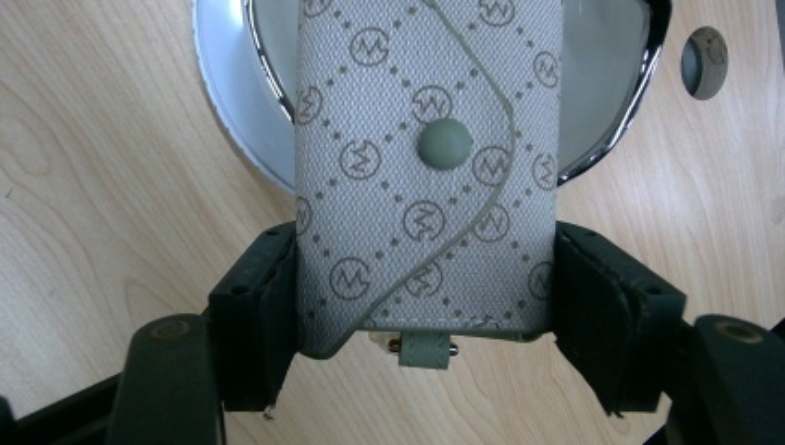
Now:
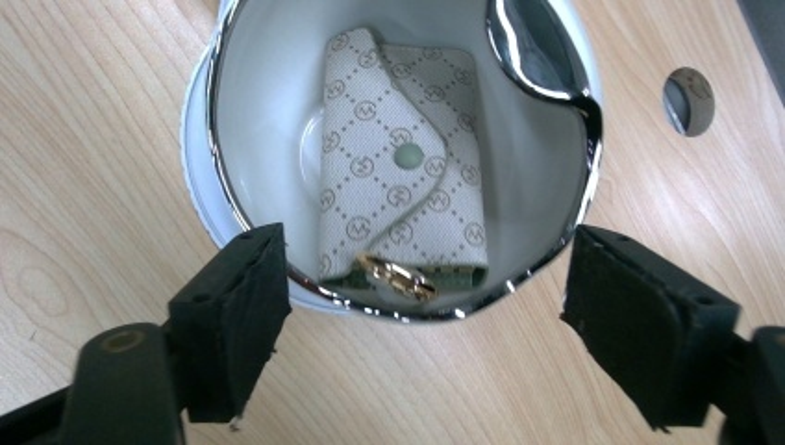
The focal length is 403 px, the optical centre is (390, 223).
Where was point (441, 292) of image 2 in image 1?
moved
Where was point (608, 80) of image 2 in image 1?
hidden
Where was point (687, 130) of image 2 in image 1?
[695, 94]
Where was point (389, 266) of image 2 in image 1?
moved
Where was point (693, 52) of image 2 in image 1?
[720, 12]
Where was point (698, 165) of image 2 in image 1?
[699, 130]
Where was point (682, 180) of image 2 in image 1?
[681, 142]
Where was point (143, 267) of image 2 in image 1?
[138, 138]
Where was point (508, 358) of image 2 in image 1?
hidden
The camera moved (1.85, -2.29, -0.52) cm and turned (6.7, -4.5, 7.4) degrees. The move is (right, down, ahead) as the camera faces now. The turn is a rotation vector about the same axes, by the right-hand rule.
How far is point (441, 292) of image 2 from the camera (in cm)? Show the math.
Match in image 1: it moved, so can't triangulate
Estimated depth ≈ 13.7 cm
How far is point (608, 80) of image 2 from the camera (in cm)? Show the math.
Match in image 1: hidden, so can't triangulate
Estimated depth ≈ 26.2 cm
